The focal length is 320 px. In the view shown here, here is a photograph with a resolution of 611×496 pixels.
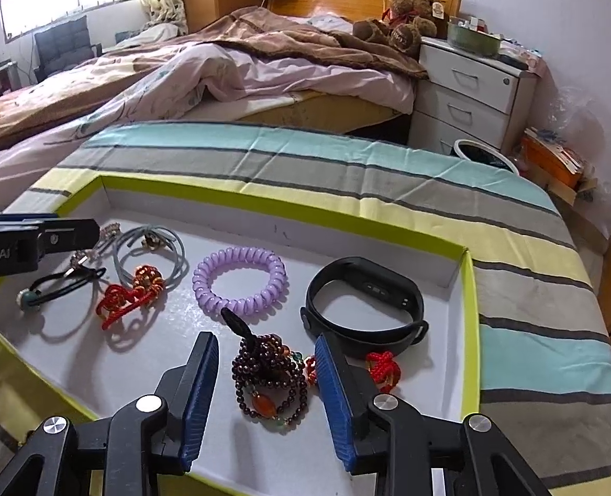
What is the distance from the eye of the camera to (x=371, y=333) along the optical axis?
0.147m

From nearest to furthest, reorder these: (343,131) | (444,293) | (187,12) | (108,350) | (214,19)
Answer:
1. (108,350)
2. (444,293)
3. (343,131)
4. (214,19)
5. (187,12)

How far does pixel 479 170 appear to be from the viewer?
0.994 ft

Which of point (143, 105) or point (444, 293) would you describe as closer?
point (444, 293)

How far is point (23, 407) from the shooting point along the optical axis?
0.110m

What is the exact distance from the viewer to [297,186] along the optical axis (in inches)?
10.47

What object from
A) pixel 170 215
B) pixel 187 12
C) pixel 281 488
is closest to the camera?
pixel 281 488

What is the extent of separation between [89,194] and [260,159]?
0.158m

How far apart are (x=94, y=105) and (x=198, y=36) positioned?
1.445m

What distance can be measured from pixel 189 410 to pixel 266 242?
0.473ft

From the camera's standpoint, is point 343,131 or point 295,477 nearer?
point 295,477

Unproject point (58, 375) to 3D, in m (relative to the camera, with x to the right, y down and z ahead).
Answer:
(-0.133, 0.070, 0.127)

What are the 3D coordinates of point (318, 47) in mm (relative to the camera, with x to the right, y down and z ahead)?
(69, -722, 1000)

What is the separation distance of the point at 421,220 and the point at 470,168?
0.402ft

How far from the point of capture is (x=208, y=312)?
168 mm

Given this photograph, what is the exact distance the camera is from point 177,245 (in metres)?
0.206

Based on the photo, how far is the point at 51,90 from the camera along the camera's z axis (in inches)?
36.25

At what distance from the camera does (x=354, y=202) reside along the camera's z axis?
253 mm

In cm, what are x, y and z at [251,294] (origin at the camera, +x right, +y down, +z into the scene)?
(-3.0, 2.6, 17.9)

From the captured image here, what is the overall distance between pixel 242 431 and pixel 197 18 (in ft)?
9.148

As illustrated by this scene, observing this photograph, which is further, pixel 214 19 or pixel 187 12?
pixel 187 12

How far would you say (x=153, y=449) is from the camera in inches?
2.31

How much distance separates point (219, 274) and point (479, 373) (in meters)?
0.151
